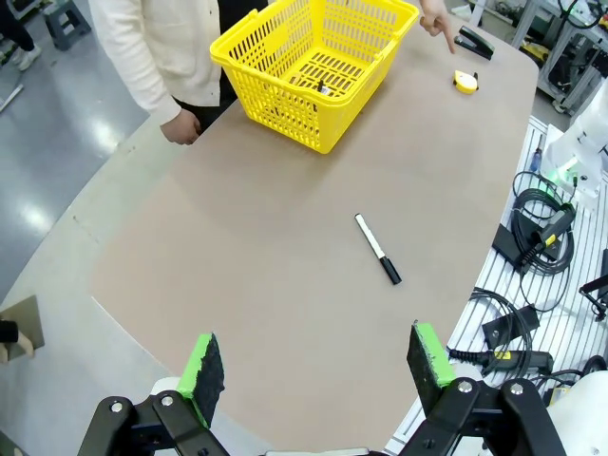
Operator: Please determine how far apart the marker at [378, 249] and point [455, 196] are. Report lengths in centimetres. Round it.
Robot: Roughly 20 centimetres.
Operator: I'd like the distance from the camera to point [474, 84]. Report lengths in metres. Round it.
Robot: Roughly 0.70 metres.
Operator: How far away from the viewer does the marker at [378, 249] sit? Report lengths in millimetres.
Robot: Roughly 563 millimetres.
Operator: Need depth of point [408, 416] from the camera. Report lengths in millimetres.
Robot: Roughly 588 millimetres.
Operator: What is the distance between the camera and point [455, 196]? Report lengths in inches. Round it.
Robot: Roughly 24 inches.
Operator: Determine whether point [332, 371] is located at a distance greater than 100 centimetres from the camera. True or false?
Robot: False.
